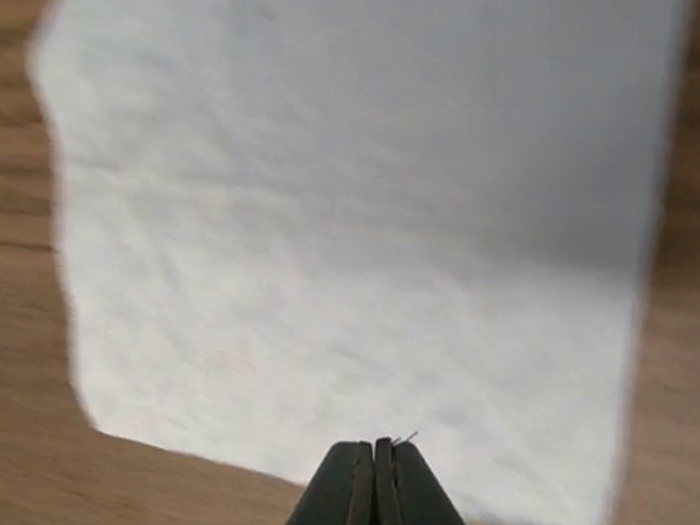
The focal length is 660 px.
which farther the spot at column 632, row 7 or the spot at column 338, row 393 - the spot at column 338, row 393
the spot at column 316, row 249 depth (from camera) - 14.6 centimeters
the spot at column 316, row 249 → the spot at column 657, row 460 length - 8.4 centimeters
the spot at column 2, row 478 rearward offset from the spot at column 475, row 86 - 7.9 centimeters
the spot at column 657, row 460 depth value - 13.4 centimeters
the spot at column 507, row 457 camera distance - 14.5 centimeters
